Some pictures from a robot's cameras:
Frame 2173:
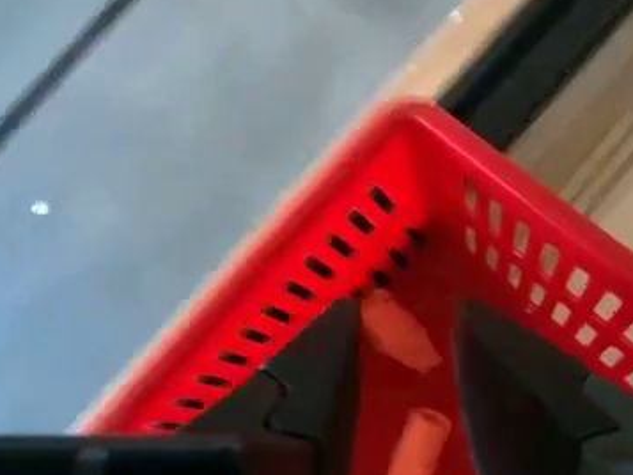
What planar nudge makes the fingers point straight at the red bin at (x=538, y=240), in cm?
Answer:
right by 2.3 cm, up by 1.5 cm
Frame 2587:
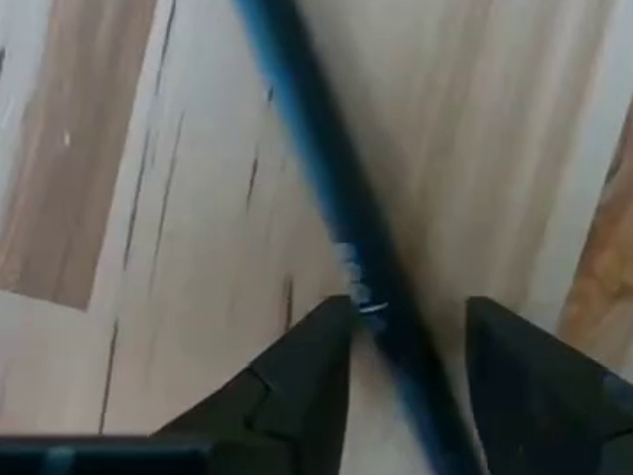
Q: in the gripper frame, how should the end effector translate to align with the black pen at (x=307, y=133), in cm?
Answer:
left by 2.0 cm, up by 3.6 cm
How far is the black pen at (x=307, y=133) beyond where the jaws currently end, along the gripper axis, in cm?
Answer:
~0.7 cm
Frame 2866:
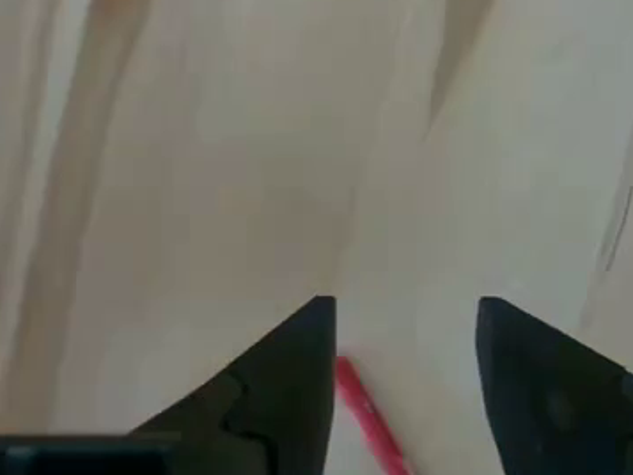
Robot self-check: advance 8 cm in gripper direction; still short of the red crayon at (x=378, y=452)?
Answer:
nope
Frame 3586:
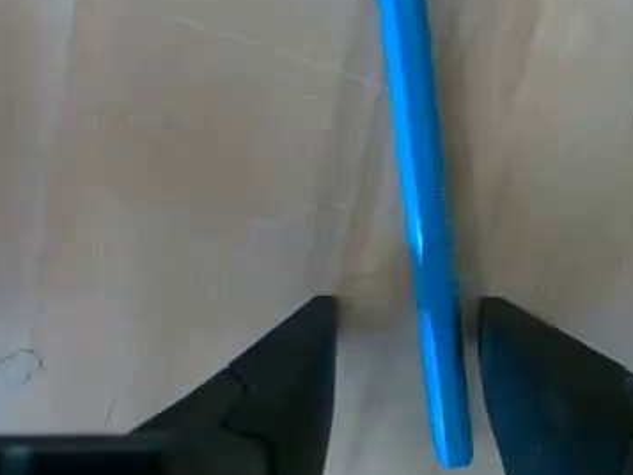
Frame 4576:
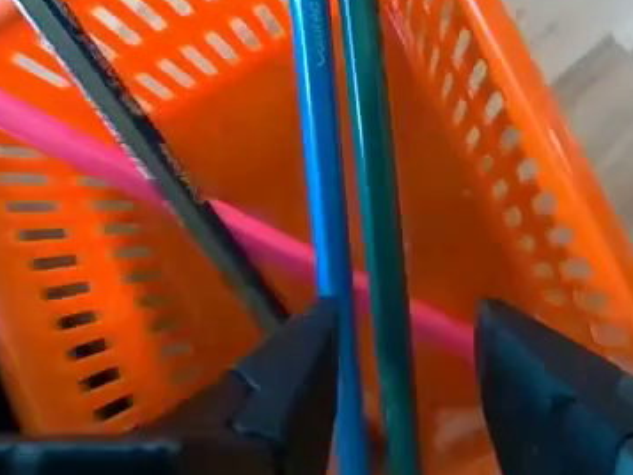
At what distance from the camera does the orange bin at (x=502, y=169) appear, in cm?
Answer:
~12.8 cm
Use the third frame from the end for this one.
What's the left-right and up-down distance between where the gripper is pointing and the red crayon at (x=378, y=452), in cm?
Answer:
left by 0.5 cm, down by 8.4 cm
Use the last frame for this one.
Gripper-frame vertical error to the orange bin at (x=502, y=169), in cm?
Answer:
up by 2.4 cm
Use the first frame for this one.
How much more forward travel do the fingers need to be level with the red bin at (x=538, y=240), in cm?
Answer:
~0.6 cm
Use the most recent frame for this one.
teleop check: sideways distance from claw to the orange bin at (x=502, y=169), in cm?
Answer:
right by 2.1 cm
